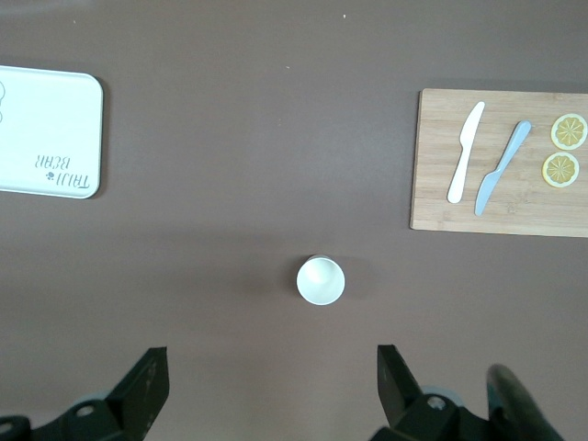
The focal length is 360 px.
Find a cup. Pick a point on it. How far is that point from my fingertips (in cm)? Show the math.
Where the fingertips would meet: at (272, 351), depth ≈ 16.4 cm
Cup: at (322, 277), depth ≈ 56.9 cm
Ahead = object depth - fingertip depth = 56.9 - 16.4 = 40.5 cm
Right of the fingertips ≈ 5.2 cm
Down from the fingertips ≈ 3.0 cm
Total distance = √(ahead² + right² + down²) = √(40.5² + 5.2² + 3.0²) = 40.9 cm
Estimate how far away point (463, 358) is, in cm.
64.5
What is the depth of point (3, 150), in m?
0.643
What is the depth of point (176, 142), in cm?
63.2
